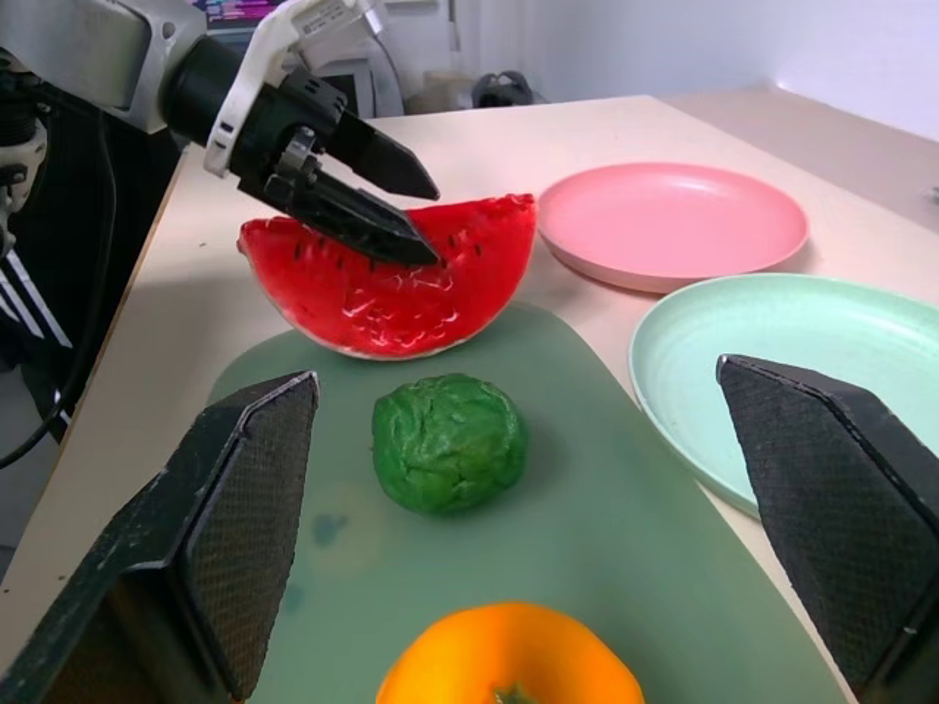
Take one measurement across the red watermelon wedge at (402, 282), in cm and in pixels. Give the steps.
True size ≈ 13.7 cm
Edges: (268, 295), (525, 271)
Size in pixels = √((525 - 268)² + (295 - 271)²) = 258 px
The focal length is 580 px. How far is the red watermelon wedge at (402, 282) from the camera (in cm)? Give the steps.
Distance from the camera = focal length × true size / size in pixels = 580 × 13.7 / 258 = 30.8 cm
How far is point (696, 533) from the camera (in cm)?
22.3
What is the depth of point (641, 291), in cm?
36.8
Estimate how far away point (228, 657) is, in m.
0.07
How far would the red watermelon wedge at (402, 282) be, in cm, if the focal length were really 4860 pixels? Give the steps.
Distance from the camera = focal length × true size / size in pixels = 4860 × 13.7 / 258 = 258.1 cm
